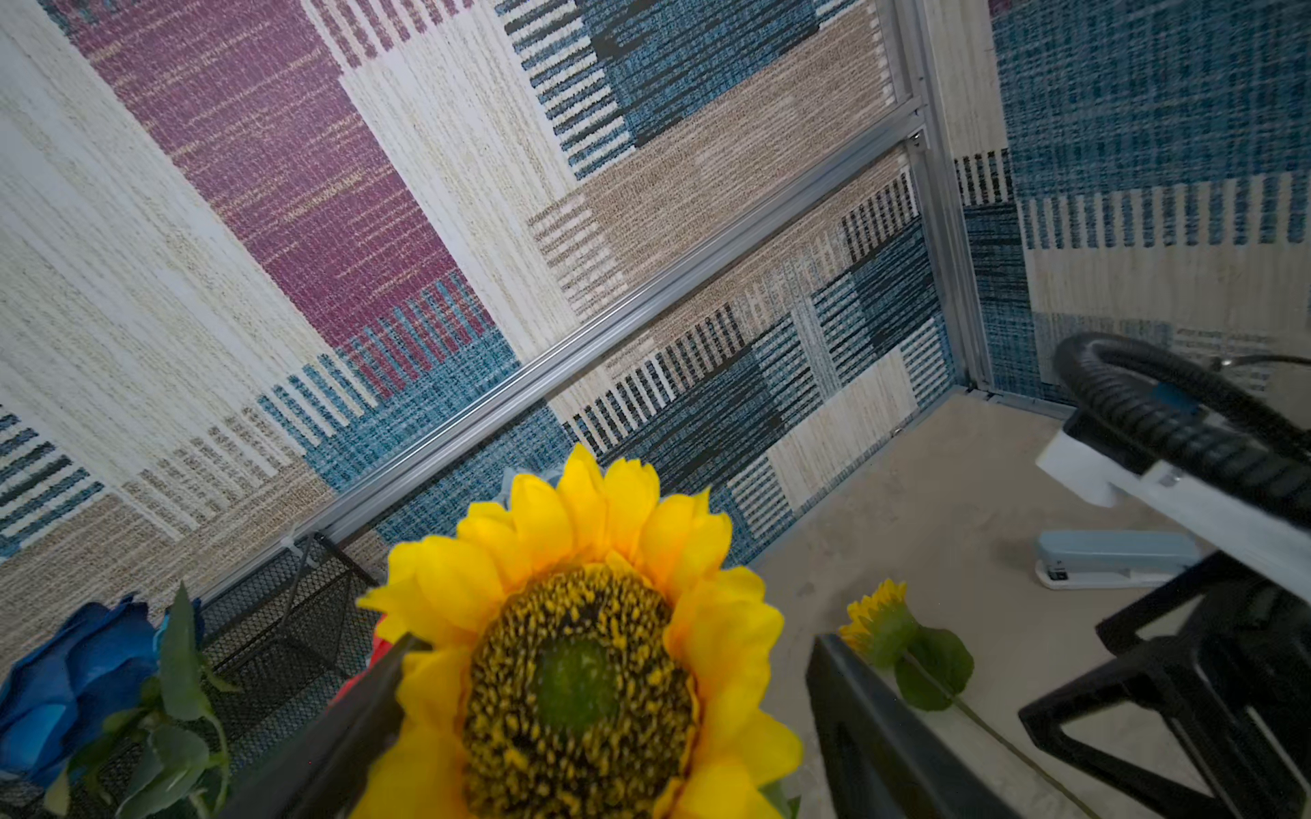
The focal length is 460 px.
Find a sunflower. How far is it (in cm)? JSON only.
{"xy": [584, 689], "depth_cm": 8.5}
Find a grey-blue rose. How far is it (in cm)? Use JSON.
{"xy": [93, 680], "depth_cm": 18.4}
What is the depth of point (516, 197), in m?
0.443
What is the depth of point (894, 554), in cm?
54.0
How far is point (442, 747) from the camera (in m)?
0.075
